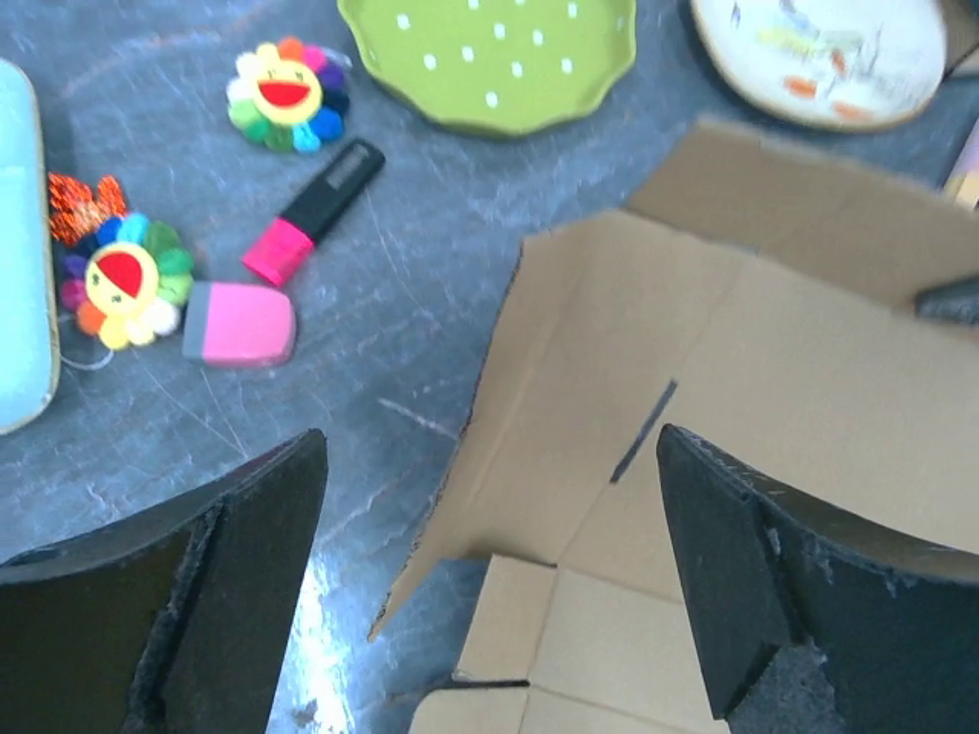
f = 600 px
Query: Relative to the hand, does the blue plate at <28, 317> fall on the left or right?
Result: left
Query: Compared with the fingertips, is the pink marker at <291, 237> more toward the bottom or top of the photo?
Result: top
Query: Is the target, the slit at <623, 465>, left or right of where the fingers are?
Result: right
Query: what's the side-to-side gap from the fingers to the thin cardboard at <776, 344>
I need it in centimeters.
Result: right: 11.2 cm
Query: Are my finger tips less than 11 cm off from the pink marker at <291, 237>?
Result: no
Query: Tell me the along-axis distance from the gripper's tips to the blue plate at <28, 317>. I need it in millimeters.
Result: 130 mm
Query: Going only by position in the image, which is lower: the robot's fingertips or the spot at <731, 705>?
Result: the spot at <731, 705>
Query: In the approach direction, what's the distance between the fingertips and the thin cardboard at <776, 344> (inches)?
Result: 3.1 in
